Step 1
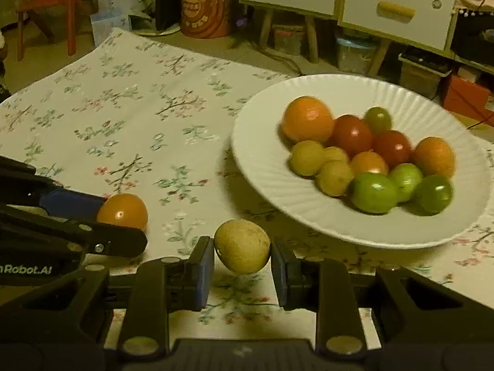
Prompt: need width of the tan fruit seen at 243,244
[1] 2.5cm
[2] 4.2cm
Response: 1

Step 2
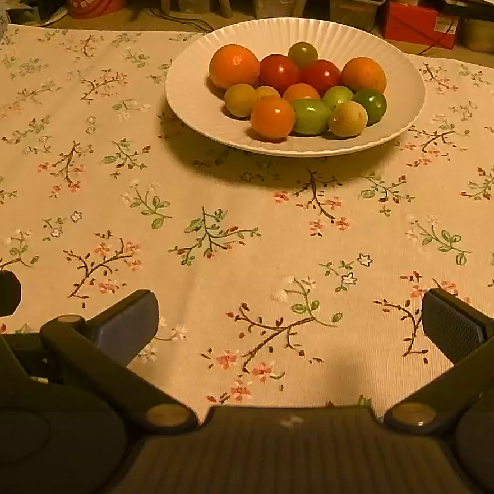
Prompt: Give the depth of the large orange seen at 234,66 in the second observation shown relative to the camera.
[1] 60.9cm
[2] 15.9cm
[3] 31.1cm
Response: 3

